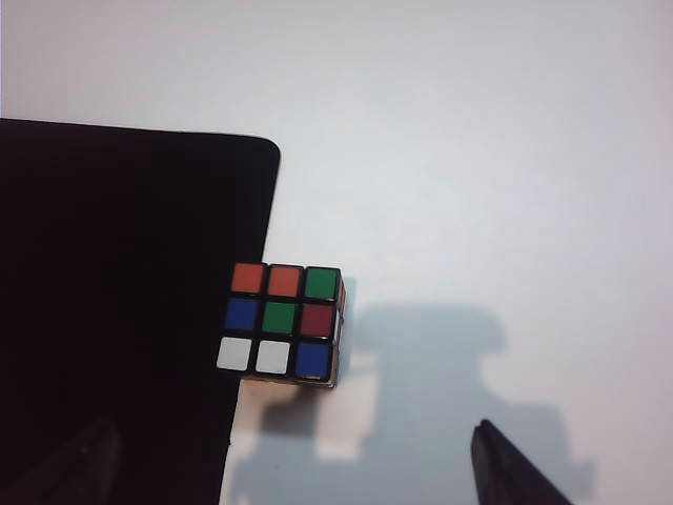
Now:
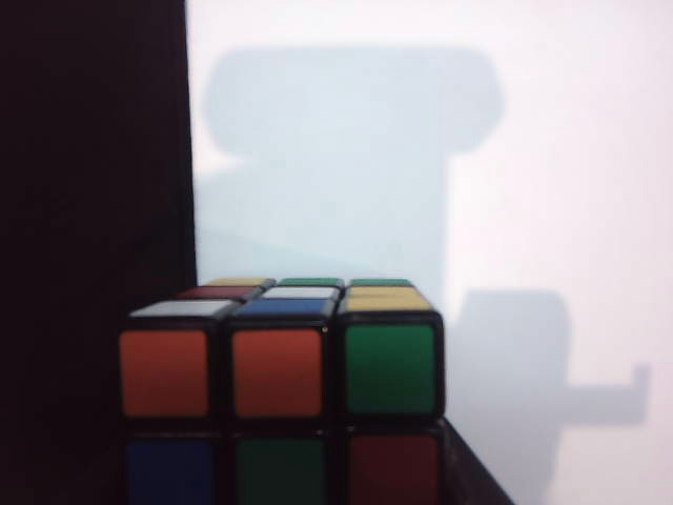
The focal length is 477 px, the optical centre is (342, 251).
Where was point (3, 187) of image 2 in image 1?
[182, 240]
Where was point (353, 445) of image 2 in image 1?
[305, 307]
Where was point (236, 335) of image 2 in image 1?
[273, 268]
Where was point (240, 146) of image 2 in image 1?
[283, 234]
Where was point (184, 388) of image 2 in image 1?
[253, 282]
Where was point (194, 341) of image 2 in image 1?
[259, 268]
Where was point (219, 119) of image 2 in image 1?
[276, 223]
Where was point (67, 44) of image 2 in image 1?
[222, 190]
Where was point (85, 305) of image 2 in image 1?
[203, 292]
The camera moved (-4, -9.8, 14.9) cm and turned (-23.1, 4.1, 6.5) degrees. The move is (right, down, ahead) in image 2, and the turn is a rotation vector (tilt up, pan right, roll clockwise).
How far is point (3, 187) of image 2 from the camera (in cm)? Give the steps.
Same point in image 1: (182, 240)
Lens distortion: small
Without the rotation = (182, 240) rotated by (23.1, -4.1, -6.5) degrees = (114, 55)
Parallax in y = 55 - 187 = -132 px
Pixels from centre = 55 - 251 = -196 px
Depth = (focal length · move down - pixels from centre · move ahead) / parallax = (477 · (-9.8) - (-196) · 14.9) / (-132) = (-4674.6 - (-2920.4)) / (-132) = -1754.2 / (-132) = 13.3 cm
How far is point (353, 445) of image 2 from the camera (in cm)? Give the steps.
Same point in image 1: (305, 307)
Lens distortion: small
Without the rotation = (305, 307) rotated by (23.1, -4.1, -6.5) degrees = (264, 117)
Parallax in y = 117 - 445 = -328 px
Pixels from centre = 117 - 251 = -134 px
Depth = (focal length · move down - pixels from centre · move ahead) / parallax = (477 · (-9.8) - (-134) · 14.9) / (-328) = (-4674.6 - (-1996.6)) / (-328) = -2678 / (-328) = 8.2 cm
